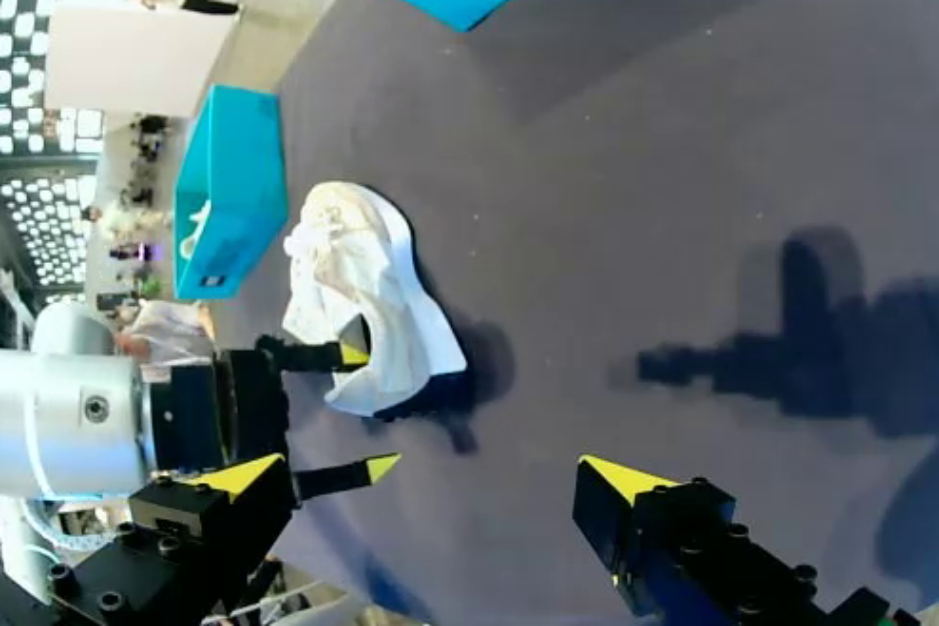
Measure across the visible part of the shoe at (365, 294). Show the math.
Actual size ≈ 14.7 cm
Edge pixels: (284, 330), (416, 272)
Size in pixels = √((416 − 284)² + (330 − 272)²) = 144 px
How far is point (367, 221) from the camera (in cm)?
38.7
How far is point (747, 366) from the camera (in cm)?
19.7
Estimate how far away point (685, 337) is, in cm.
22.9
